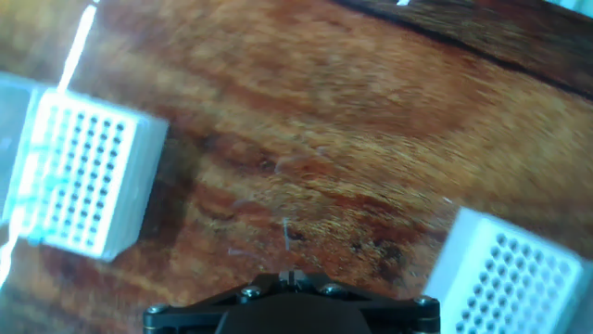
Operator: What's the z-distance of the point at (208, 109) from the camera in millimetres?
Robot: 362
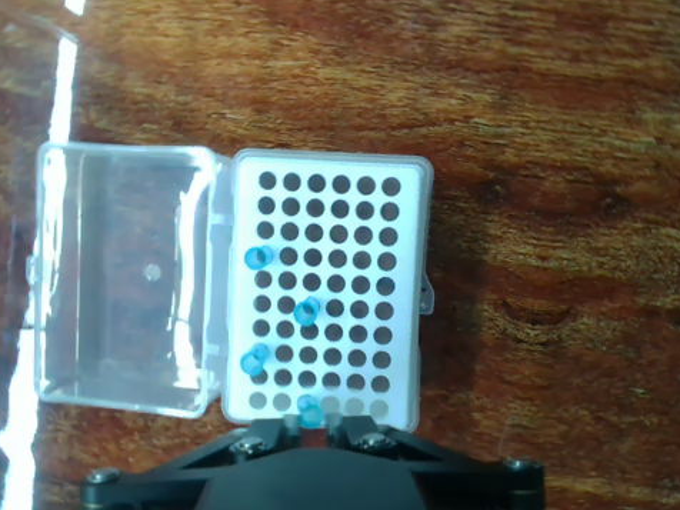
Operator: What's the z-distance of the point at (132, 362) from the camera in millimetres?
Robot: 335
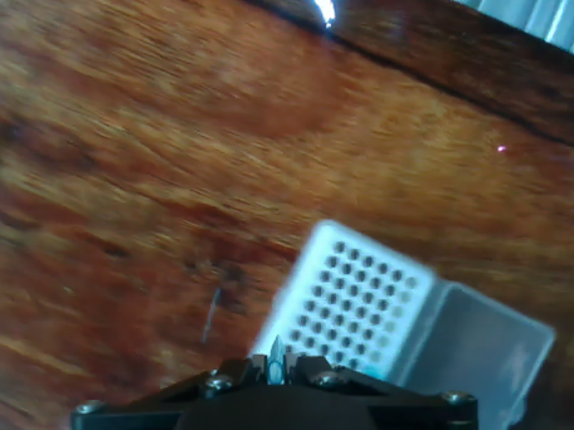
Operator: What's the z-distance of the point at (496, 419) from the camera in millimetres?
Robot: 418
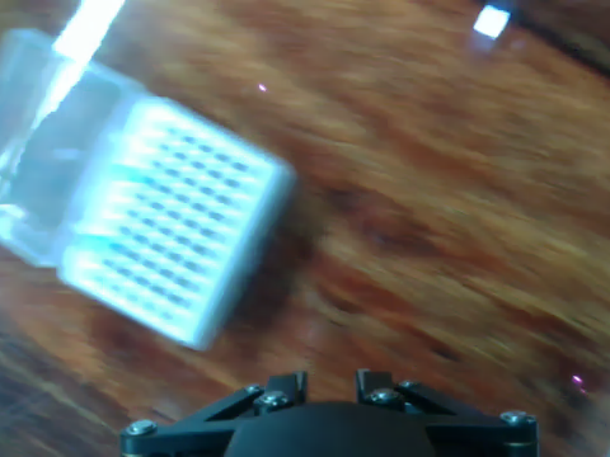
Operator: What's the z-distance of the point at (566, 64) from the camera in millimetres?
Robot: 354
